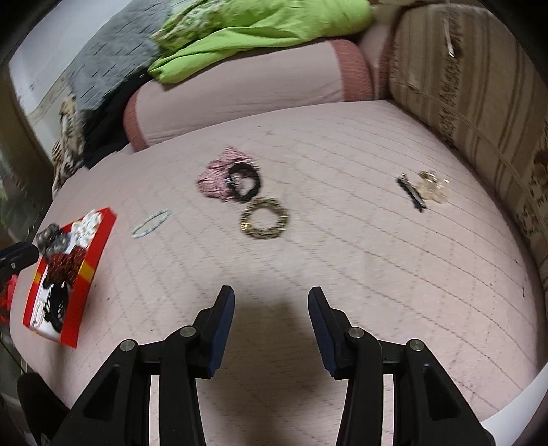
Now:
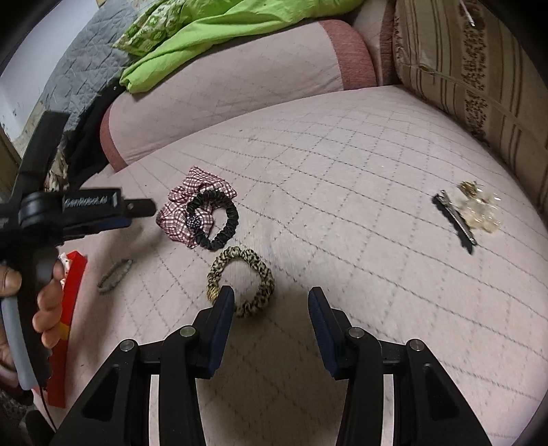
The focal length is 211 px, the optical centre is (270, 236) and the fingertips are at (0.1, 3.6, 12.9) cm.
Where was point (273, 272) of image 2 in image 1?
[288, 211]
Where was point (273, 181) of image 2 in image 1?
[287, 162]
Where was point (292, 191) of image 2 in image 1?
[300, 169]
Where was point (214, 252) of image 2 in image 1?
[244, 203]
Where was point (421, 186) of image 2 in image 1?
[390, 172]
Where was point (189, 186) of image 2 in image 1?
[226, 159]
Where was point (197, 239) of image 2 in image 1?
[231, 194]
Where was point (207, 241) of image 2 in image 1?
[239, 196]
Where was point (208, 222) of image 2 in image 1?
[240, 183]
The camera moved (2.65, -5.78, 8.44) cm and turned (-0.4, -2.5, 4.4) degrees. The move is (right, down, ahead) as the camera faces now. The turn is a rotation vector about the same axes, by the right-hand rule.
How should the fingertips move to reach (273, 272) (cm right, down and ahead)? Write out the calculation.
Same point in image 1: (288, 211)
Lens distortion: small
Without the rotation = (288, 211) rotated by (0.4, 2.5, -4.4) degrees = (295, 208)
Disparity in y = 208 − 272 = -64 px
Pixels from centre = 208 − 236 = -28 px
Depth = (focal length × move down − pixels from centre × move ahead) ÷ disparity = (211 × (-5.78) − (-28) × 8.44) ÷ (-64) = (-1219.58 − (-236.32)) ÷ (-64) = -983.26 ÷ (-64) = 15.4 cm
Right of the camera = (x − centre x) × depth ÷ focal length = (273 − 270) × 15.4 ÷ 211 = 0.2 cm
Down from the camera = (y − centre y) × depth ÷ focal length = (272 − 236) × 15.4 ÷ 211 = 2.6 cm
From the fingertips = (right, down, depth) − fingertips = (0.2, 2.6, 15.4) − (0.1, 3.6, 12.9) = (0.1, -1.0, 2.5) cm
Between the fingers? no
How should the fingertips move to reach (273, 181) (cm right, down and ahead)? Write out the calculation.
Same point in image 1: (287, 162)
Lens distortion: too large to triangulate
Depth by eye ≈ 22.5 cm
Right of the camera = (x − centre x) × depth ÷ focal length = (273 − 270) × 22.5 ÷ 211 = 0.3 cm
Down from the camera = (y − centre y) × depth ÷ focal length = (181 − 236) × 22.5 ÷ 211 = -5.9 cm
From the fingertips = (right, down, depth) − fingertips = (0.3, -5.9, 22.5) − (0.1, 3.6, 12.9) = (0.2, -9.5, 9.6) cm
Between the fingers? no
